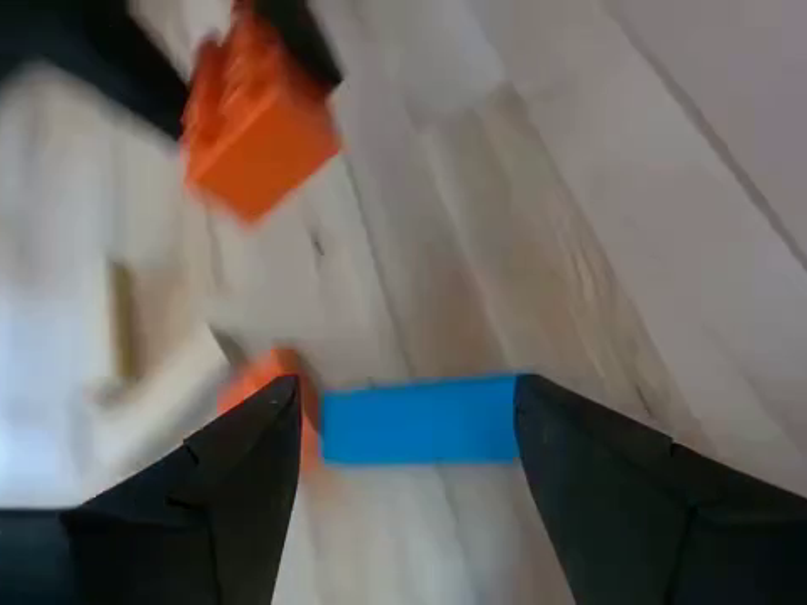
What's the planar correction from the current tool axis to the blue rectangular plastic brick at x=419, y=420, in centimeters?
Right by 1.0 centimeters / down by 3.8 centimeters.
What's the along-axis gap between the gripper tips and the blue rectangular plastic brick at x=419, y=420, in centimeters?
5.4 centimeters.
